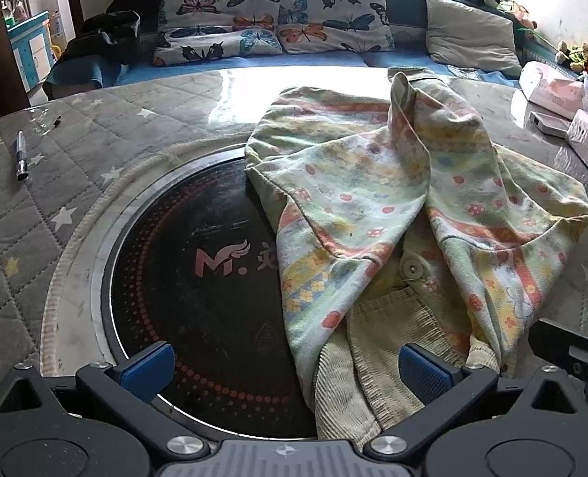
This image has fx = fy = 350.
Prompt: How far is the pen from me, looking through this camera in millimeters? Roughly is fine. Answer in JSON.
Response: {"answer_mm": 296}

Prompt: How far into the scene is the button, counting from the camera in millimeters? Roughly is fine. Answer in JSON.
Response: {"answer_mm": 204}

Prompt: Give me the range from the camera to point [293, 193]. In millimeters, please. Roughly is fine. Answer in JSON.
Response: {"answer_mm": 246}

Prompt: What depth does the camera see point [118, 282] at in millimeters? Roughly is fine. Answer in JSON.
Response: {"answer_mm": 203}

